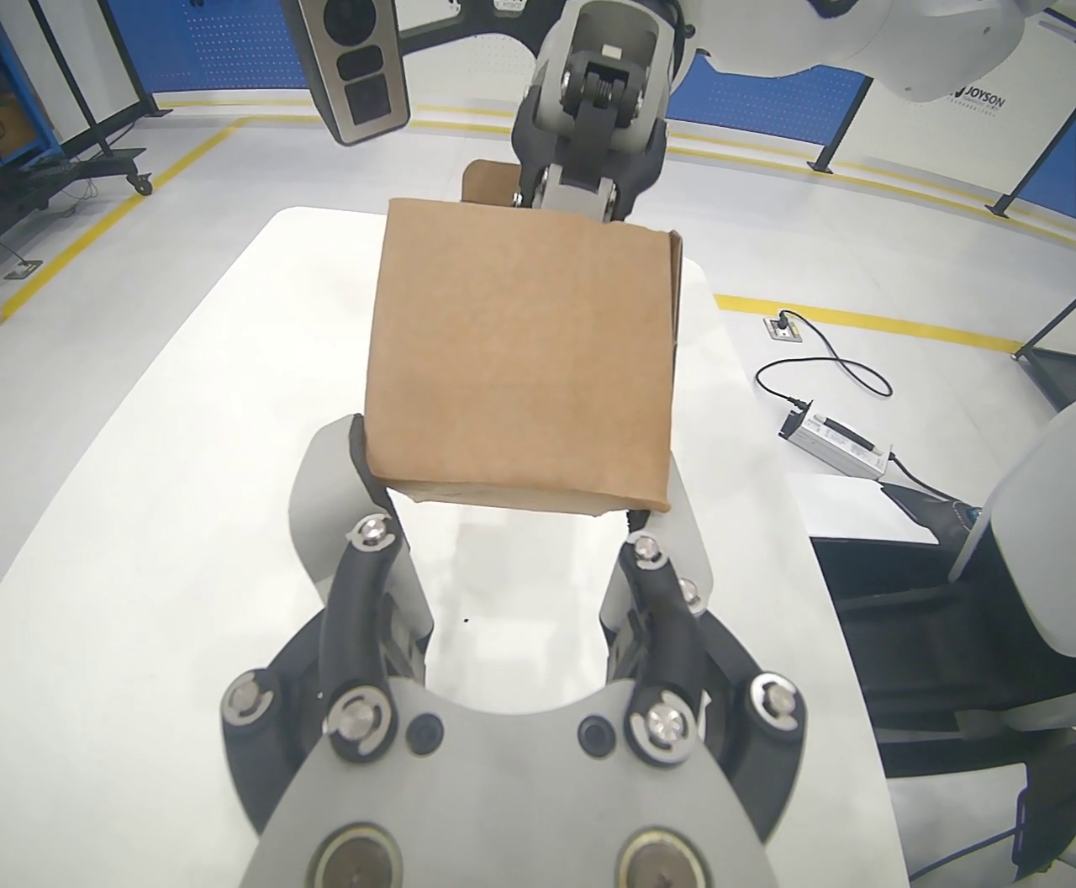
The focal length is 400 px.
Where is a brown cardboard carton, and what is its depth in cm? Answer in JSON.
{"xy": [521, 354], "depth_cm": 10.0}
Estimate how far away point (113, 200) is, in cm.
173.3
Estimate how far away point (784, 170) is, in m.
2.389
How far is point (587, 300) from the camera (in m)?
0.102
